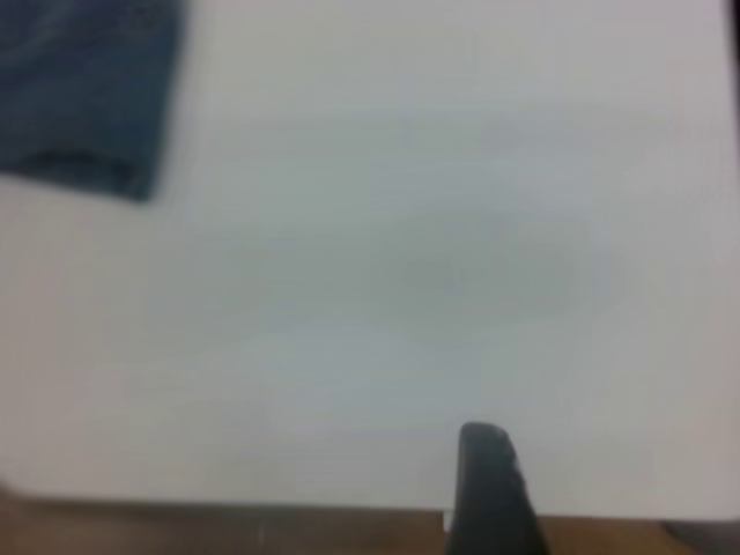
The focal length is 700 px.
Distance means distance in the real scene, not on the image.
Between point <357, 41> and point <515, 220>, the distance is 16.0 cm.
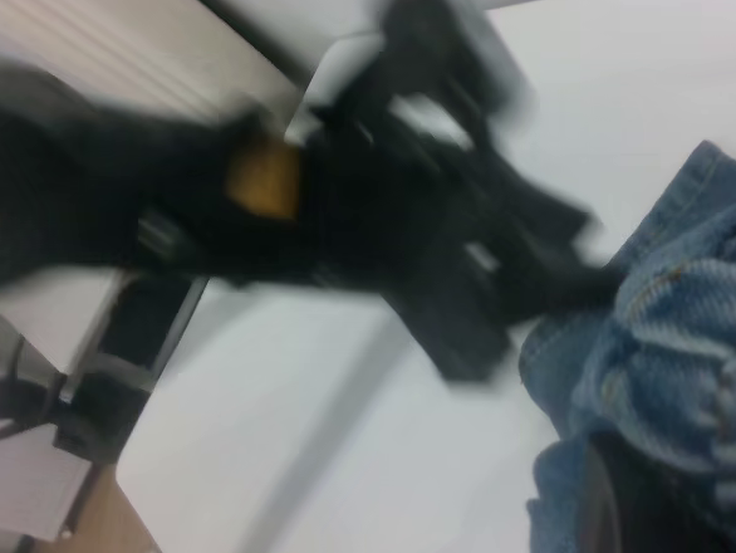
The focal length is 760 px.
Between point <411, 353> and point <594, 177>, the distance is 17.7 cm.
